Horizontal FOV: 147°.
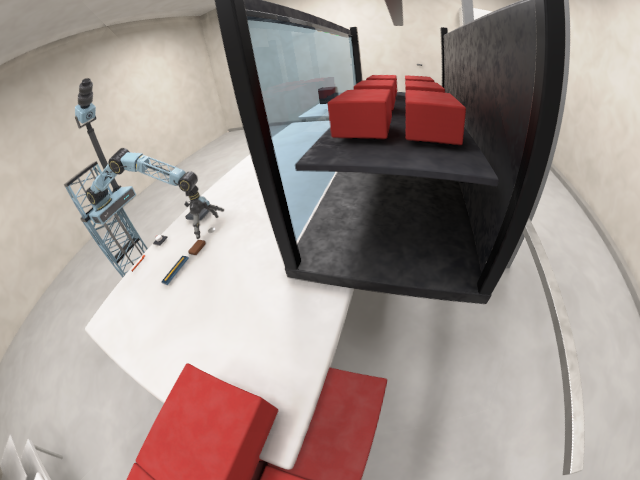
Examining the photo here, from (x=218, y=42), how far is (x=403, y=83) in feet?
15.744

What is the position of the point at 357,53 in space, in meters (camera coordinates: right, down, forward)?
(0.302, -1.500, 1.603)

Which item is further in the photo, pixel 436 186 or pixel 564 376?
pixel 436 186

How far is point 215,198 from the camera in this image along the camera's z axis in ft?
5.277

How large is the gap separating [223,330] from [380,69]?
18.379ft

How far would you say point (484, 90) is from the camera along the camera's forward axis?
2.292 feet

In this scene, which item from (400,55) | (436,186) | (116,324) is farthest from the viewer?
(400,55)

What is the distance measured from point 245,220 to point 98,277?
2759 millimetres

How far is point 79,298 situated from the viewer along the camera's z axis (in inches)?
81.93

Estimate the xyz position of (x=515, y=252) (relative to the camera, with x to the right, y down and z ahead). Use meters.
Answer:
(1.594, 0.102, 1.599)

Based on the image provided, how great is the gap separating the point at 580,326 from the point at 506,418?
107.5 cm

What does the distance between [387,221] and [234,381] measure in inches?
34.58

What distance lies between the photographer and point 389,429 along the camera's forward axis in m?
1.059

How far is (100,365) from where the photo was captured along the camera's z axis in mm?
1423

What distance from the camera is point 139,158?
0.988 meters

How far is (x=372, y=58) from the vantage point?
14.001 feet

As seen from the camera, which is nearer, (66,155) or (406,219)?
(406,219)

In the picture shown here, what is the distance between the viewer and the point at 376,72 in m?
4.462

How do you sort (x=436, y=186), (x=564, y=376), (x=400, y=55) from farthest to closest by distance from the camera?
(x=400, y=55) → (x=436, y=186) → (x=564, y=376)

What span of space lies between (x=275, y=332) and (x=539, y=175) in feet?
2.970

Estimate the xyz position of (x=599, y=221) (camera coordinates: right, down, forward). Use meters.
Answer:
(3.659, -0.242, 1.764)

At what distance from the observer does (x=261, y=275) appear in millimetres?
1013

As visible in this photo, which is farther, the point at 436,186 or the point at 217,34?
the point at 217,34
